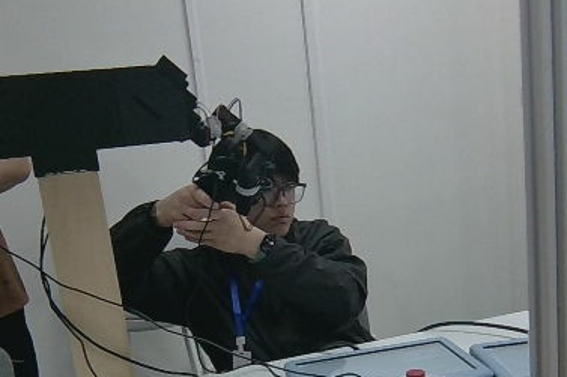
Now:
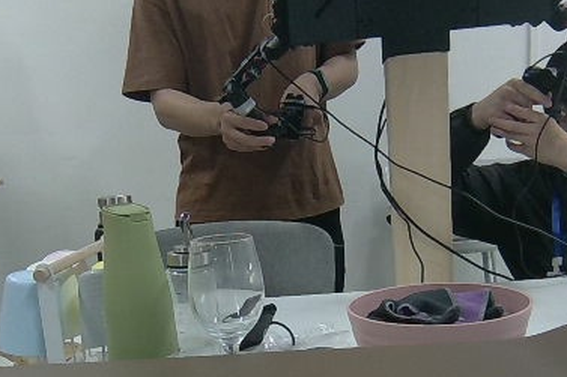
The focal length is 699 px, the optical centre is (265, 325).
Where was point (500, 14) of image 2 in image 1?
[144, 135]
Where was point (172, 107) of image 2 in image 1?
out of view
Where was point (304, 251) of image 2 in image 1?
out of view
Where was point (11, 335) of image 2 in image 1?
out of view
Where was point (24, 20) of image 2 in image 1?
out of view
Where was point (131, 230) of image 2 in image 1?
out of view
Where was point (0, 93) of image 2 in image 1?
out of view
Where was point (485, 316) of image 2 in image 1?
out of view
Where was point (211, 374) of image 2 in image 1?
out of view
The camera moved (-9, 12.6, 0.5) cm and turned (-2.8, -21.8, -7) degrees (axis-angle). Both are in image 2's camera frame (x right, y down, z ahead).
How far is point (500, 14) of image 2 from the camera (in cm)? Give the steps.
Same point in image 1: (144, 135)
Lens distortion: small
Without the rotation = (144, 135) rotated by (2.8, 21.8, 7) degrees = (440, 98)
Parallax in y = 98 - 14 = 84 px
Pixels from centre = 98 - 325 = -227 px
Depth = (focal length * move down - pixels from centre * move ahead) / parallax = (699 * 12.6 - (-227) * 0.5) / 84 = (8807.4 - (-113.5)) / 84 = 8920.9 / 84 = 106.2 cm
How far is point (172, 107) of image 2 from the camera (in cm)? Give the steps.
Same point in image 1: out of view, so can't triangulate
Estimated depth ≈ 148.7 cm
